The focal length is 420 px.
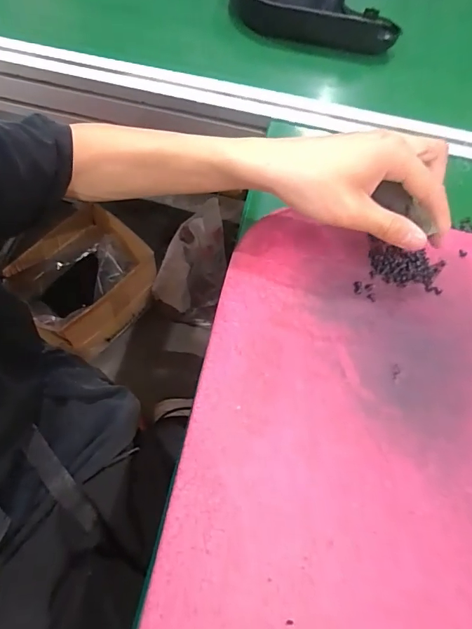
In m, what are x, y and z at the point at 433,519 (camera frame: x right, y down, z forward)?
(0.115, 0.122, 0.305)

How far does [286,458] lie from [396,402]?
0.292ft

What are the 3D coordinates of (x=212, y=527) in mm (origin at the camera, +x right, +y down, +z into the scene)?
(-18, 127, 279)

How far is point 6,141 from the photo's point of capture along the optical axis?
0.890 ft

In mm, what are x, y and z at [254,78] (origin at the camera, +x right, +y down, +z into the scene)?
(21, -296, 501)

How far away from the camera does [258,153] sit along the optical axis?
293 mm

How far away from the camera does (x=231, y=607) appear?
0.267 meters

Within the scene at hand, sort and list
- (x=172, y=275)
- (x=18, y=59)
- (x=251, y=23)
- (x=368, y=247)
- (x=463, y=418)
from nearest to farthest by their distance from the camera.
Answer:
(x=463, y=418) → (x=368, y=247) → (x=18, y=59) → (x=251, y=23) → (x=172, y=275)

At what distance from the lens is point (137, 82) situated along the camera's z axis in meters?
0.437

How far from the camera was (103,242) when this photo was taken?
3.175 ft

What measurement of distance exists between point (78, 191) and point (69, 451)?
0.880 feet

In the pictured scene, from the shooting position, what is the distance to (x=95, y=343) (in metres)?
0.979

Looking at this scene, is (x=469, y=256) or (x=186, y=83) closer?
(x=469, y=256)

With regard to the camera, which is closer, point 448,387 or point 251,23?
point 448,387

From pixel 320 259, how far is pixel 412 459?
15.4cm

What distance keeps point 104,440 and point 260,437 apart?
23.8 centimetres

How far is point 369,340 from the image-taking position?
0.343m

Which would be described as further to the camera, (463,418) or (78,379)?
(78,379)

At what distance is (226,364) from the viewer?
0.317 metres

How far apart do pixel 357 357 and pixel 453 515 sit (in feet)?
0.347

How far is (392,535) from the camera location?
11.73 inches

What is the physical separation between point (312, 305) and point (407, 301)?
75 mm

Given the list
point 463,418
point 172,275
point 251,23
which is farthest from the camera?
point 172,275
